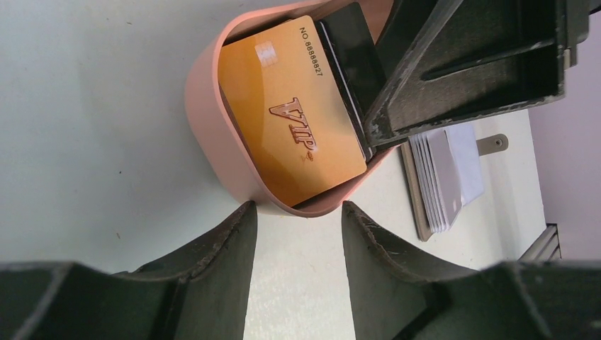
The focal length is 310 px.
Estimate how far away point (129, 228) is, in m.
0.133
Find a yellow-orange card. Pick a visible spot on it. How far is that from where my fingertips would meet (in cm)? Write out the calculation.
Where the fingertips would meet: pixel (298, 207), depth ≈ 14.9 cm
Yellow-orange card: pixel (276, 78), depth ≈ 15.2 cm
Forward = object depth - fingertip depth = 15.2 - 14.9 = 0.3 cm
Right of the fingertips ≈ -1.1 cm
Down from the fingertips ≈ -6.4 cm
Straight-line distance = √(forward² + right² + down²) = √(0.3² + (-1.1)² + (-6.4)²) = 6.5 cm
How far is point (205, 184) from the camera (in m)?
0.158
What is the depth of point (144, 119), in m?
0.142
